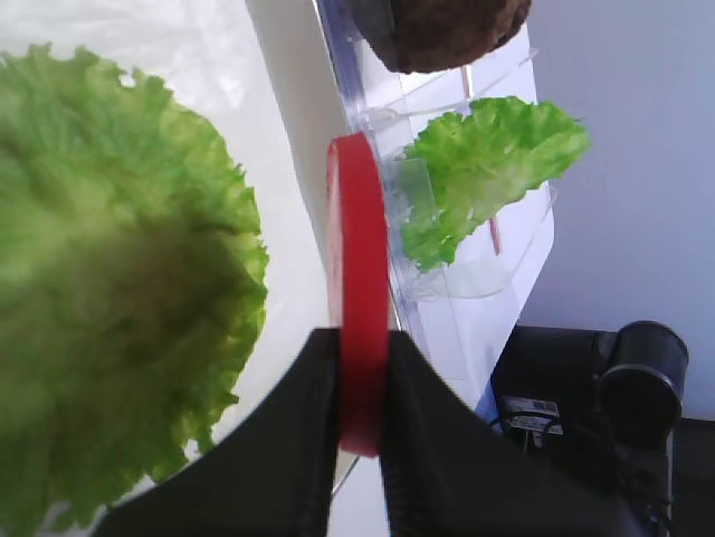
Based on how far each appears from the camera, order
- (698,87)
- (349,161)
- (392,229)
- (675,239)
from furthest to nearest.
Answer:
(675,239), (698,87), (392,229), (349,161)

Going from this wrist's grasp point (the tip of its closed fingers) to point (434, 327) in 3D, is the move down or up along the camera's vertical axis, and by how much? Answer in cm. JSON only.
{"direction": "down", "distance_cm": 2.8}

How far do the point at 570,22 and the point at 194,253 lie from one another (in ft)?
2.755

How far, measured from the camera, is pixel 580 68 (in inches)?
34.08

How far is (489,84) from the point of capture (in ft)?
1.630

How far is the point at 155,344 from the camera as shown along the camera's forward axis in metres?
0.153

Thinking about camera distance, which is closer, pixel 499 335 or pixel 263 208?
pixel 263 208

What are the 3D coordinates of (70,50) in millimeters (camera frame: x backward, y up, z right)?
(-155, 54, -81)

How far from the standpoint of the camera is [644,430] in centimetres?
46.0

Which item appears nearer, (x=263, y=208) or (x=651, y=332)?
(x=263, y=208)

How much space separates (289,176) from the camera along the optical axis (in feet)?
0.770

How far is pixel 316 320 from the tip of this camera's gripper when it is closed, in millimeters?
130

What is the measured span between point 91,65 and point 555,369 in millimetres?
465

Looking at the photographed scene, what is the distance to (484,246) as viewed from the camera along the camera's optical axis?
1.524 ft

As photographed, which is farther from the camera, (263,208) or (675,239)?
(675,239)

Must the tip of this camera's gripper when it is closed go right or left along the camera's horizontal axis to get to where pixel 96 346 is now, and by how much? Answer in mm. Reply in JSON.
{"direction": "left", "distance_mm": 67}

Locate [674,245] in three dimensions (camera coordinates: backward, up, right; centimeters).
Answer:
(-93.3, -0.4, 53.3)

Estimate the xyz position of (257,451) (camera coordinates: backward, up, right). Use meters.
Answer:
(-0.071, -0.027, -0.013)

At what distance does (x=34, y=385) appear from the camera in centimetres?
12.6

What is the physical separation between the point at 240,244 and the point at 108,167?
2.03 inches

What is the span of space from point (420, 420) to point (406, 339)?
0.031 meters

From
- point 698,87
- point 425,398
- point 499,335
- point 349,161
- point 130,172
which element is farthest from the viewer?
point 698,87

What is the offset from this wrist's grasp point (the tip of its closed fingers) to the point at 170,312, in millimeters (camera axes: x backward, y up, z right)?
(-37, 8, -55)

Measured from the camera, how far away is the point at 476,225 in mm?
323

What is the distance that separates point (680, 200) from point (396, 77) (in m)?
0.753

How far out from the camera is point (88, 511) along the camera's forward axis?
5.36 inches

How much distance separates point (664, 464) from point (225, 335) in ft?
1.487
